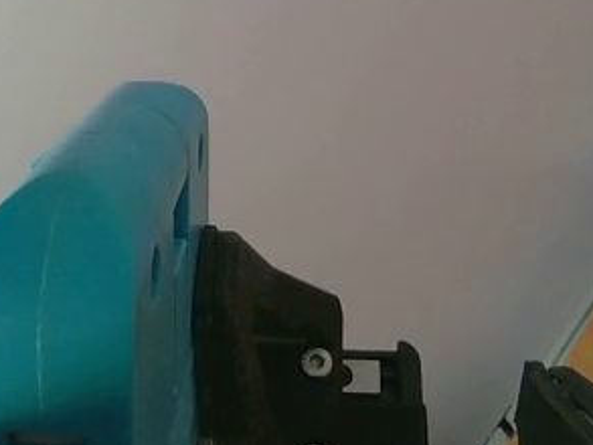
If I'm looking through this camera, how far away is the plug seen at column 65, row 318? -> 6.7 centimeters
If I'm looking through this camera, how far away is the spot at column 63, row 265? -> 6.8 centimeters
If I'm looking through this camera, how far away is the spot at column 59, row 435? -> 7.0 centimeters
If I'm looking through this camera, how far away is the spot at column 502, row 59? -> 58.9 centimeters
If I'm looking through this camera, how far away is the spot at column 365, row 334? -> 64.9 centimeters
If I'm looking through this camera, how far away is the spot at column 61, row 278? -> 6.8 centimeters
